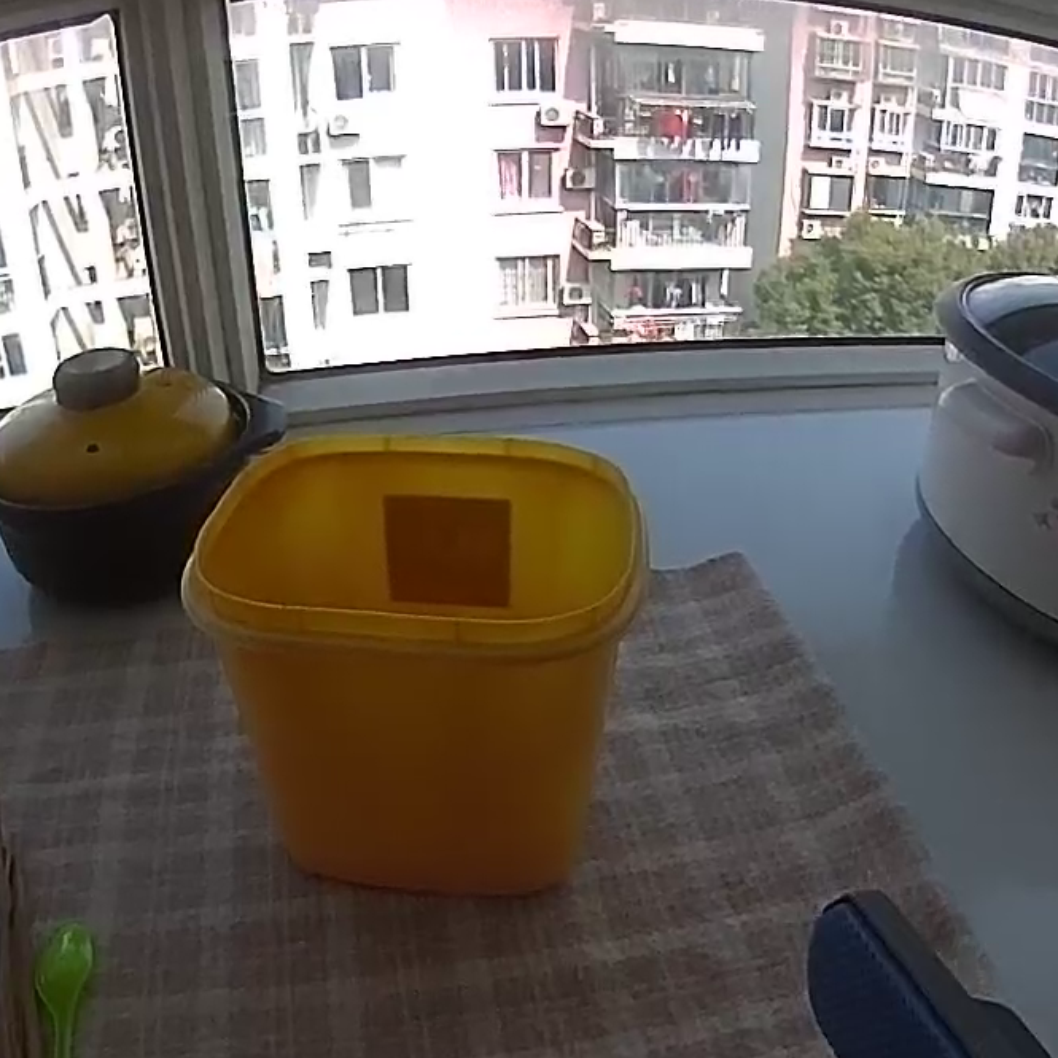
For the container near [508, 544], the width is 119 millimeters.
Measured end to end, the container near [508, 544] is approximately 170 millimeters.
The vector from the container near [508, 544] to the yellow lid near [110, 430] has a length of 236 millimeters.
